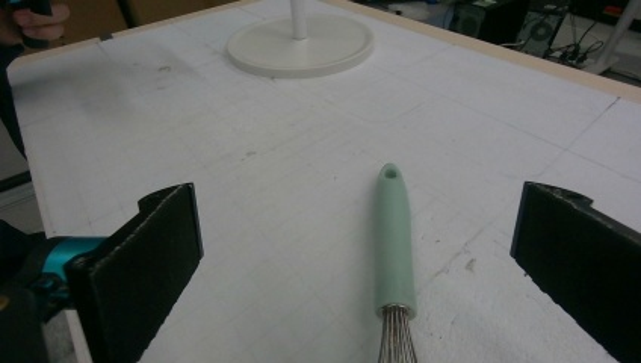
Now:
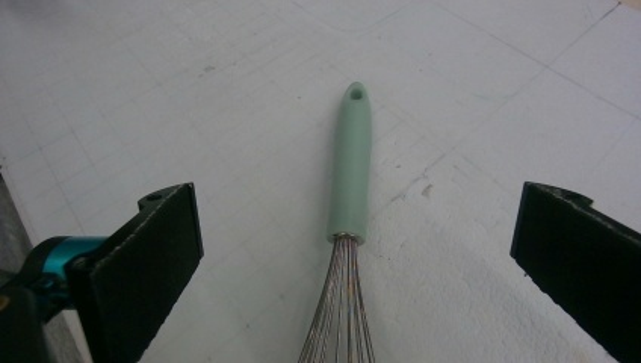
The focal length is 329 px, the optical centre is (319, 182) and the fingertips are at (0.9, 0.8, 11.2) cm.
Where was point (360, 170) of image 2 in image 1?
[402, 243]
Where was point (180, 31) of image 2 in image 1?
[225, 123]
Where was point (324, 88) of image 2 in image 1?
[358, 169]
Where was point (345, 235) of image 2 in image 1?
[396, 306]
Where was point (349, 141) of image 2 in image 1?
[389, 215]
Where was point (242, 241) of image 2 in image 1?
[283, 317]
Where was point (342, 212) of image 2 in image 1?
[389, 283]
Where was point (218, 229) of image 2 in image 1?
[258, 303]
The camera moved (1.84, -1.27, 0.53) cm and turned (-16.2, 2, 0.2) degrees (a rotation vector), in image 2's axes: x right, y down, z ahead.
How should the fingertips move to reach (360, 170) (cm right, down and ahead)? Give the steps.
In image 1: (402, 243)
Lens distortion: small
Corrected for the turn = (402, 243) rotated by (16.2, -2, -0.2) degrees = (389, 149)
Parallax in x = 389 − 360 = 29 px
Pixels from centre = 389 − 319 = 70 px
Depth = (focal length × move right − pixels from centre × move ahead) ÷ parallax = (329 × 1.84 − 70 × 0.53) ÷ 29 = (605.36 − 37.1) ÷ 29 = 568.26 ÷ 29 = 19.6 cm
Right of the camera = (x − centre x) × depth ÷ focal length = (360 − 319) × 19.6 ÷ 329 = 2.4 cm
Down from the camera = (y − centre y) × depth ÷ focal length = (170 − 182) × 19.6 ÷ 329 = -0.7 cm
Offset = (right, down, depth) − fingertips = (2.4, -0.7, 19.6) − (0.9, 0.8, 11.2) = (1.5, -1.5, 8.4) cm
Between the fingers? no
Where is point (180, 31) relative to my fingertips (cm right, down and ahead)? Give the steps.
In image 1: (225, 123)
Lens distortion: small
Corrected for the turn = (225, 123) rotated by (16.2, -2, -0.2) degrees = (202, 18)
Parallax in x = 202 − 180 = 22 px
Pixels from centre = 202 − 319 = -117 px
Depth = (focal length × move right − pixels from centre × move ahead) ÷ parallax = (329 × 1.84 − (-117) × 0.53) ÷ 22 = (605.36 − (-62.01)) ÷ 22 = 667.37 ÷ 22 = 30.3 cm
Right of the camera ≈ -12.9 cm
Down from the camera ≈ -14.1 cm
Offset = (right, down, depth) − fingertips = (-12.9, -14.1, 30.3) − (0.9, 0.8, 11.2) = (-13.8, -14.9, 19.1) cm
Between the fingers? no
